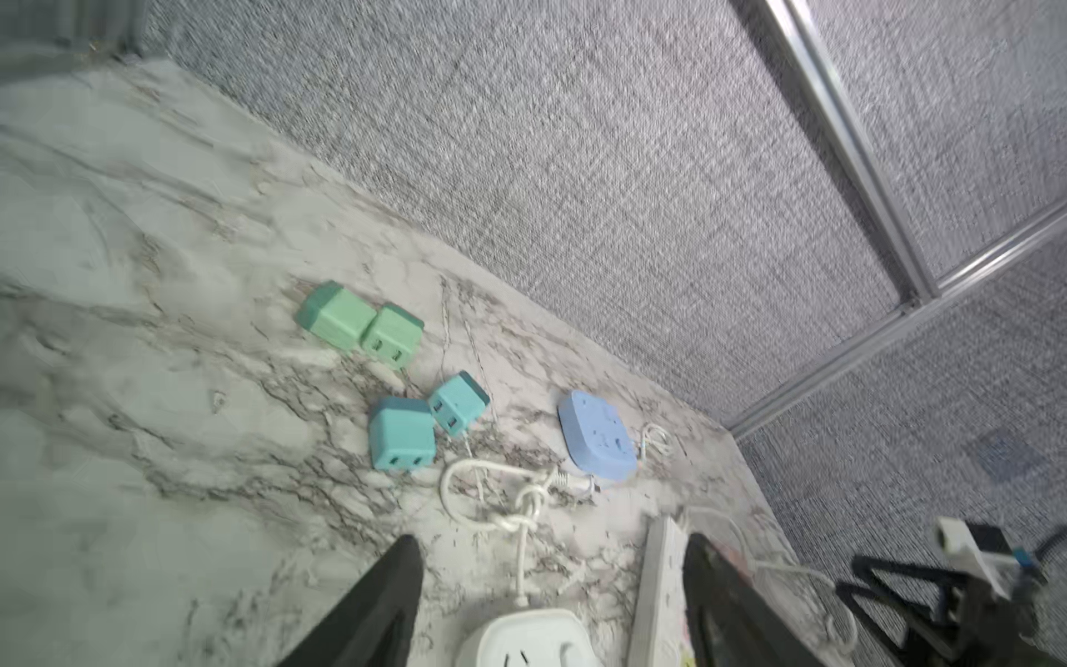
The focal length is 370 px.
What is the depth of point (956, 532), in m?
0.35
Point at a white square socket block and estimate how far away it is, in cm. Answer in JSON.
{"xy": [539, 637], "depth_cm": 23.1}
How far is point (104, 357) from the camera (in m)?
0.20
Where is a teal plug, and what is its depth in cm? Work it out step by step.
Location: (461, 399)
Edge pixels: (441, 385), (473, 421)
Span in the image = sqrt((473 - 441)**2 + (421 - 385)**2) = 48 px
Real span ~ 4.0 cm
Distance from the camera = focal length * real span / span in the image = 370 * 4.0 / 48 = 30.8 cm
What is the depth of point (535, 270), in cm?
61.5
